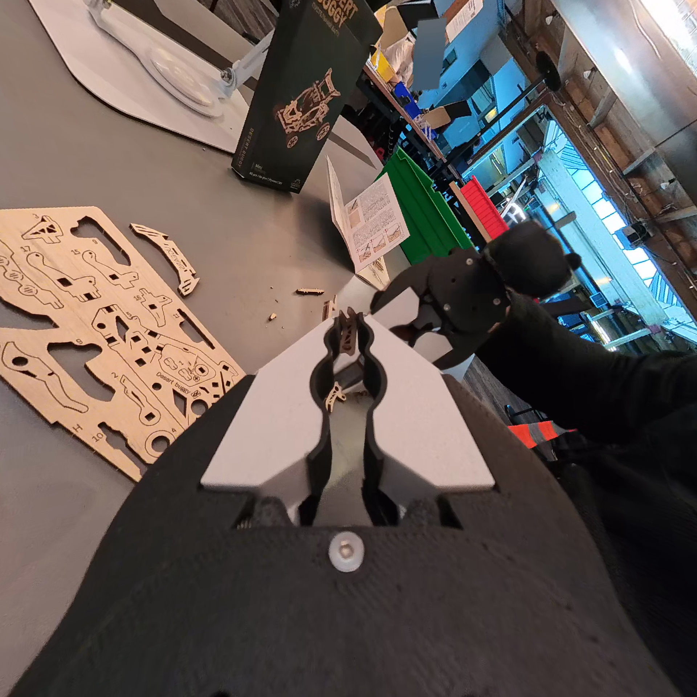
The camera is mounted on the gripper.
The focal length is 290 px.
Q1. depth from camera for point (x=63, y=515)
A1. 12 centimetres.

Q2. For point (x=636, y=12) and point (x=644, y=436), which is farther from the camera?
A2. Point (x=636, y=12).

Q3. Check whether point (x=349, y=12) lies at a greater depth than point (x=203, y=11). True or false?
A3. False.

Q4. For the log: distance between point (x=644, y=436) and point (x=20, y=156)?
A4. 52 centimetres.

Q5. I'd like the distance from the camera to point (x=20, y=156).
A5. 17 centimetres.

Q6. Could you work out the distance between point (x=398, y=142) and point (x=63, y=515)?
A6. 488 centimetres.

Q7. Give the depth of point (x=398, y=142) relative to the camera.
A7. 398 centimetres.

